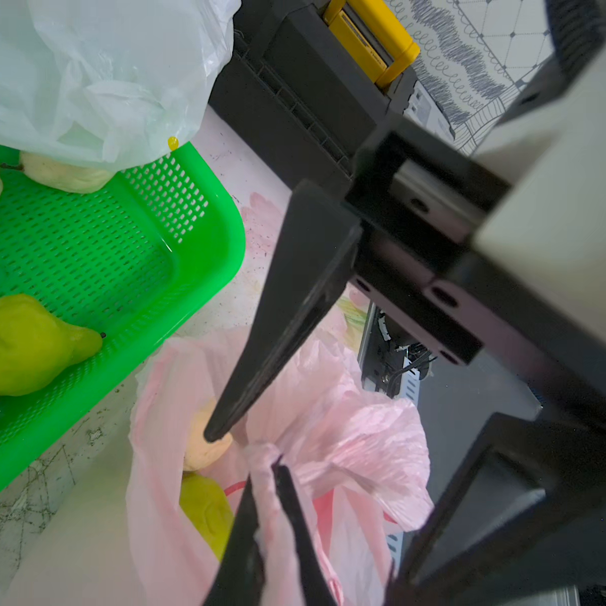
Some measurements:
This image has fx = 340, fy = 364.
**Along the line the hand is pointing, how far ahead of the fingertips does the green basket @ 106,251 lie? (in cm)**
27.2 cm.

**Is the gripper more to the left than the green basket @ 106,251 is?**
No.

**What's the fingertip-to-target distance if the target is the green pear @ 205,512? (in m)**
0.221 m.

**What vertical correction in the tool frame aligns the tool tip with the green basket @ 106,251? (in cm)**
Down 3.5 cm.

